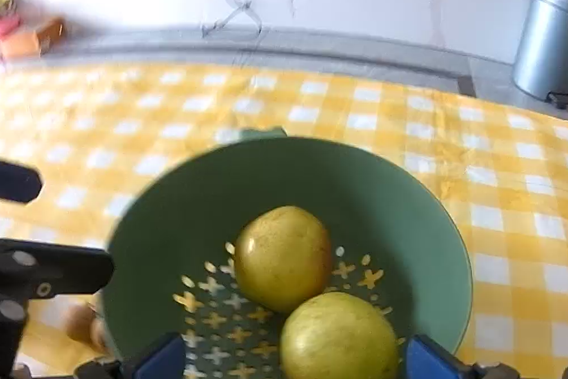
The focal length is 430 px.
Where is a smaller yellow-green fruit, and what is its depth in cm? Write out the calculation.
Pixel: (283, 252)
Opposite edges: (239, 287), (327, 230)
Size in the image = √((327 − 239)² + (287 − 230)²) = 105 px
Real size ≈ 6.6 cm
Depth = focal length × real size / size in the image = 430 × 6.6 / 105 = 27.0 cm
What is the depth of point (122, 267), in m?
0.226
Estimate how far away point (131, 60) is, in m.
1.456
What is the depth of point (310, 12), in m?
1.500
